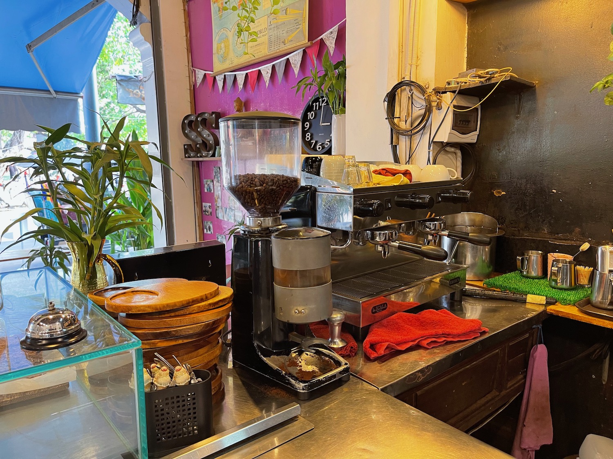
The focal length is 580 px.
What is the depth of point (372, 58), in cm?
201.2
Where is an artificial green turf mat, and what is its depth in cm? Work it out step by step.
Pixel: (535, 287)
Edges: (483, 281), (588, 296)
Apparent size = √((588 − 483)² + (296 − 281)²) = 106 px
Physical size ≈ 32.4 cm
Distance = focal length × physical size / apparent size = 580 × 32.4 / 106 = 177.3 cm
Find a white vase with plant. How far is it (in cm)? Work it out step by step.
Pixel: (333, 92)
Edges: (325, 51), (343, 154)
Apparent size = √((343 − 325)² + (154 − 51)²) = 105 px
Physical size ≈ 38.8 cm
Distance = focal length × physical size / apparent size = 580 × 38.8 / 105 = 214.3 cm
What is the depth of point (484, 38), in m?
1.976
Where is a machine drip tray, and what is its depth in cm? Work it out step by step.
Pixel: (391, 278)
Edges: (332, 292), (463, 266)
Apparent size = √((463 − 332)² + (292 − 266)²) = 134 px
Physical size ≈ 35.9 cm
Distance = focal length × physical size / apparent size = 580 × 35.9 / 134 = 155.4 cm
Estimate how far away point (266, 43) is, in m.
2.572
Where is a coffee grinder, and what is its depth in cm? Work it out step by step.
Pixel: (276, 260)
Edges: (253, 111), (300, 398)
Apparent size = √((300 − 253)² + (398 − 111)²) = 291 px
Physical size ≈ 62.9 cm
Distance = focal length × physical size / apparent size = 580 × 62.9 / 291 = 125.4 cm
